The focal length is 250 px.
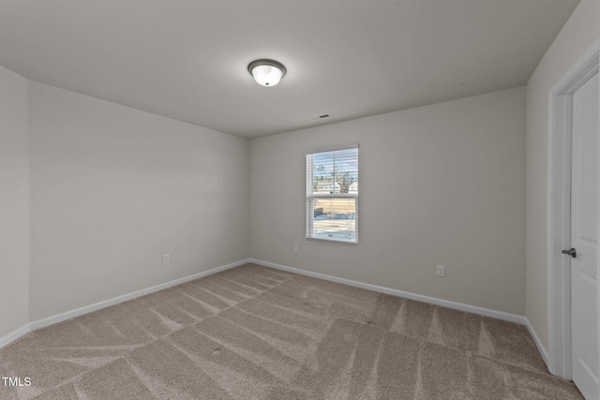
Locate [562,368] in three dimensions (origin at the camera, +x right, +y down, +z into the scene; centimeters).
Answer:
(186, 120, 177)

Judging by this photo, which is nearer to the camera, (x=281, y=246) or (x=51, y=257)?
(x=51, y=257)

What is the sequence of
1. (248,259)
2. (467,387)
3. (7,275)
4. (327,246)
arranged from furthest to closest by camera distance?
1. (248,259)
2. (327,246)
3. (7,275)
4. (467,387)

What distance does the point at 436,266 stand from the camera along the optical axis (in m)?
3.01

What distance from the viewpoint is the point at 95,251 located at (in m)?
2.85

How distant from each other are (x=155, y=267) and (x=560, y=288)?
4.21m

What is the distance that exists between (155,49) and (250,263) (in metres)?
3.73

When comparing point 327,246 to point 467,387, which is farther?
point 327,246

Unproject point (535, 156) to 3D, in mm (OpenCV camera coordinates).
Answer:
(2084, -381, 2203)

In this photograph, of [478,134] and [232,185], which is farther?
[232,185]

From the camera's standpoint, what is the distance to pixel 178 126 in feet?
12.0

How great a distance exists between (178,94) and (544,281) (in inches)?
151

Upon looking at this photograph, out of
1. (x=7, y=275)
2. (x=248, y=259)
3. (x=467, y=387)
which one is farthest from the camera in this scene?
(x=248, y=259)

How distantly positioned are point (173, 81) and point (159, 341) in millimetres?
2436

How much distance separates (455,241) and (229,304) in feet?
9.07

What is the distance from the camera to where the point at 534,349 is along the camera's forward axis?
2.09 metres

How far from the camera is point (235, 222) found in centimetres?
462

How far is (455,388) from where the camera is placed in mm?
1690

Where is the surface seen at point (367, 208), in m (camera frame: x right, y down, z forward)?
(0.96, 0.12, 3.51)

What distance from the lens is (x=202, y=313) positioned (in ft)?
9.11

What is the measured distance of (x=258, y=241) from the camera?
4.76 meters

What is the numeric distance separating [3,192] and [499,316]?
4884 mm

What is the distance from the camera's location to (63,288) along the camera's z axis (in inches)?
103
